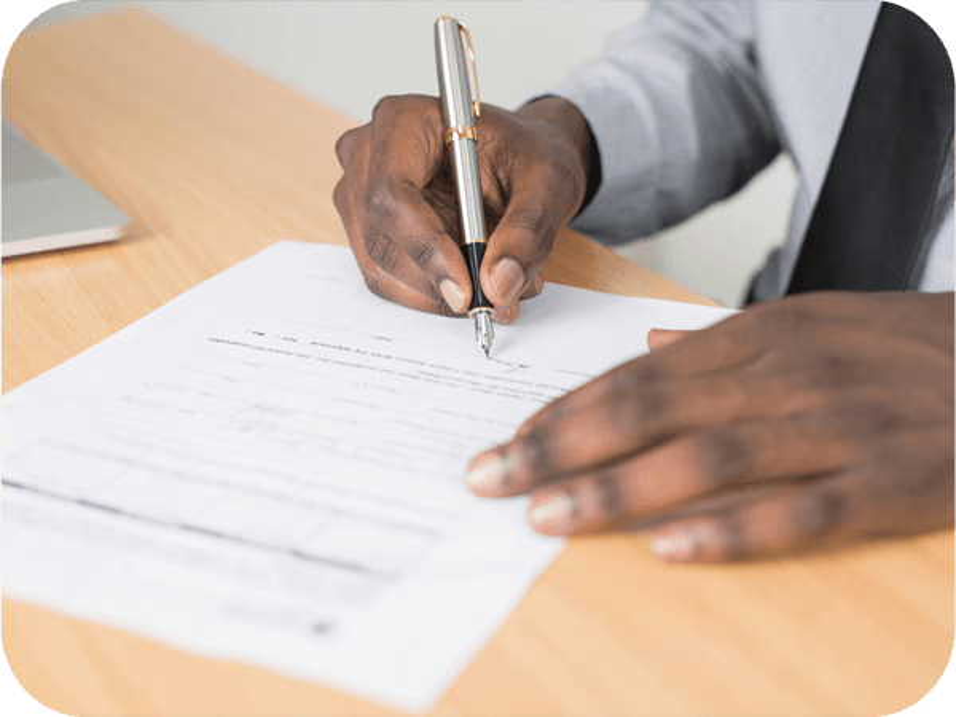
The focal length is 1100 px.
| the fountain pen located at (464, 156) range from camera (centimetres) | 40.9 |
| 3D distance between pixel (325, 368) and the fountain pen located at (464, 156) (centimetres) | 10.3 |
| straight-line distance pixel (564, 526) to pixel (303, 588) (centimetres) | 7.0 |
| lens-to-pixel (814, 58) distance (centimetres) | 54.1 |
